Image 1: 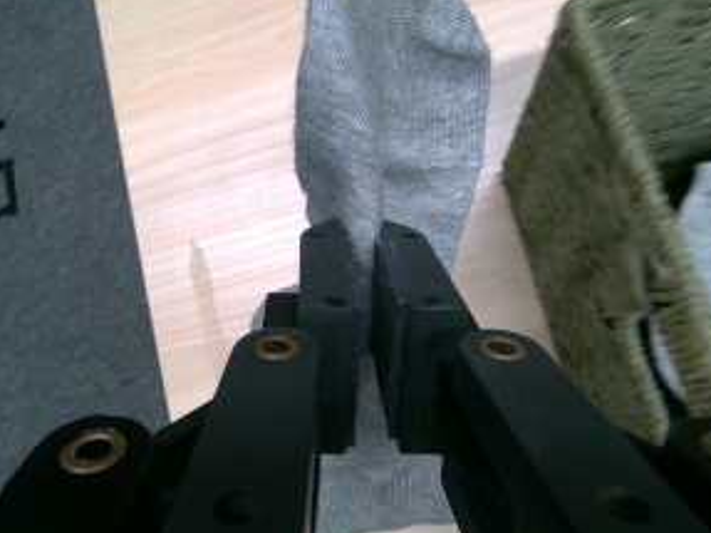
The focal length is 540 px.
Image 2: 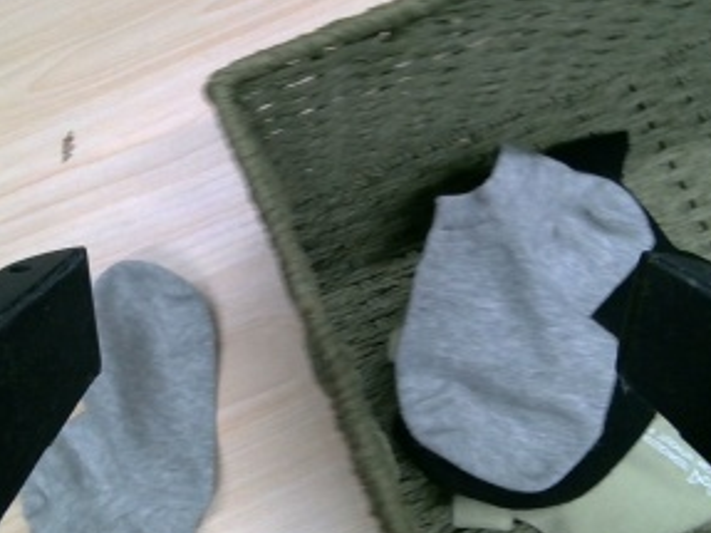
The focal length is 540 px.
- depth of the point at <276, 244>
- 0.138 metres
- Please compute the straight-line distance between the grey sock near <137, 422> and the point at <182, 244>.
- 0.085 metres
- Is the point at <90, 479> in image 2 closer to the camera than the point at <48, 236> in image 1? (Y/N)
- Y
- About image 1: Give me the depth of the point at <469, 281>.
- 0.265 metres
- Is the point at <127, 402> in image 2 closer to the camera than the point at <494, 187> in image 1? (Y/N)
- Y
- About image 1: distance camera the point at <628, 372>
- 0.188 metres
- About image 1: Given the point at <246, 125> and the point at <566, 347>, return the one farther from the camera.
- The point at <246, 125>
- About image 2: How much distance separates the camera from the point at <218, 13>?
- 0.278 metres
